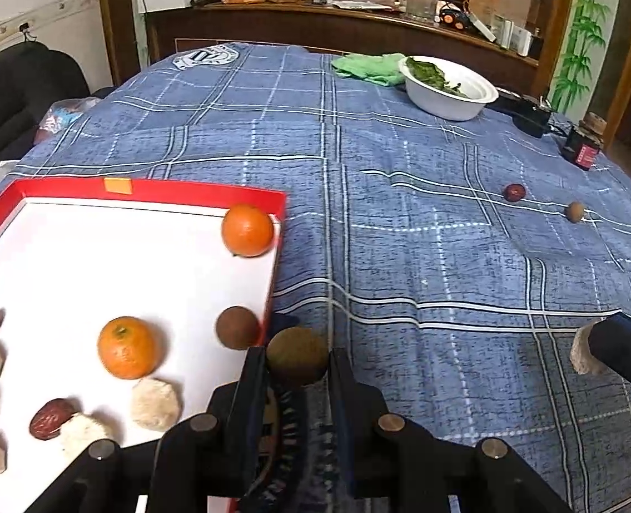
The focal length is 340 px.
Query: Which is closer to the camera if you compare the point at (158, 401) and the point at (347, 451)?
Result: The point at (347, 451)
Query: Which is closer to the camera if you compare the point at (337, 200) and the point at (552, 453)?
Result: The point at (552, 453)
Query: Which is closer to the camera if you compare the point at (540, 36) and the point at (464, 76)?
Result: The point at (464, 76)
